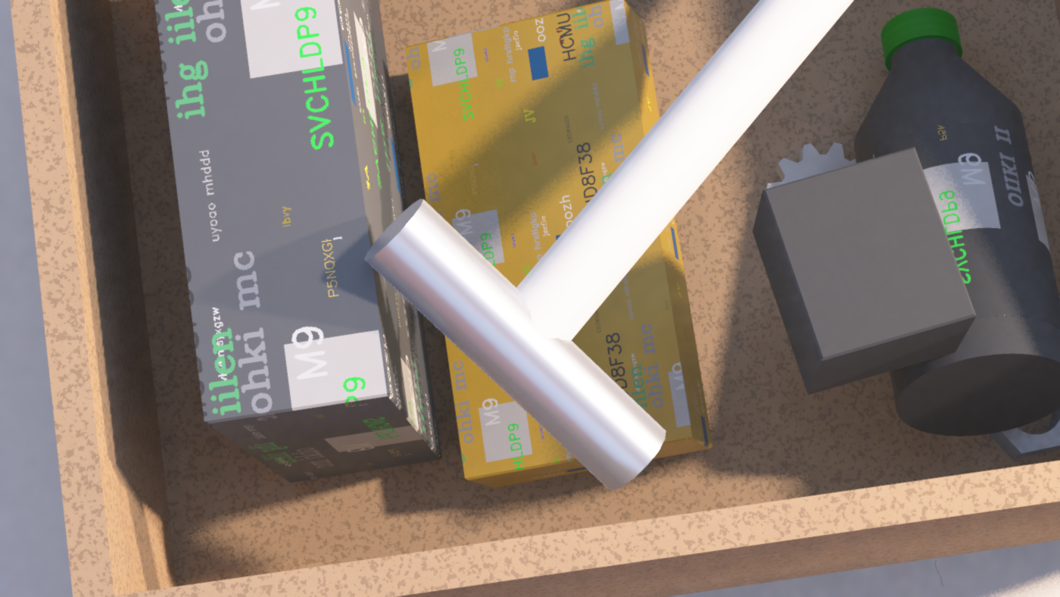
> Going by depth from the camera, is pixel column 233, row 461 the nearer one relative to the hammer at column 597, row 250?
No
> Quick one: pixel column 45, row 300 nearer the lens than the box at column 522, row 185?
Yes
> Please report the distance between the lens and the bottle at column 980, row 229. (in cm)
85.5 centimetres
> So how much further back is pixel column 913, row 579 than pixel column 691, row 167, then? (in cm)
13.3 centimetres
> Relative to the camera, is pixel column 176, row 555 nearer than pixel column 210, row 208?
No
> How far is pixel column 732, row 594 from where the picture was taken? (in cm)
91.3 centimetres
